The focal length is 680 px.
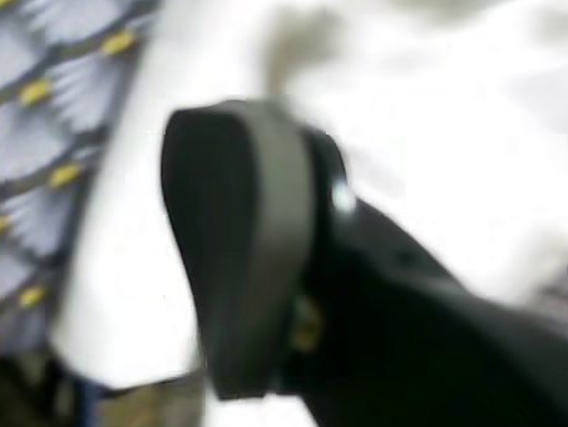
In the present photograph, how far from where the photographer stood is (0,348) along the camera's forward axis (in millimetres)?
191

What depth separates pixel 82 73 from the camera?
171 mm

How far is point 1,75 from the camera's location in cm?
15.4

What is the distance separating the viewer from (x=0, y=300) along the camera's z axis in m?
0.18

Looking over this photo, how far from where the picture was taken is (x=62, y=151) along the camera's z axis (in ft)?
0.58

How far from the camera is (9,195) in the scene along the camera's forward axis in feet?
0.56
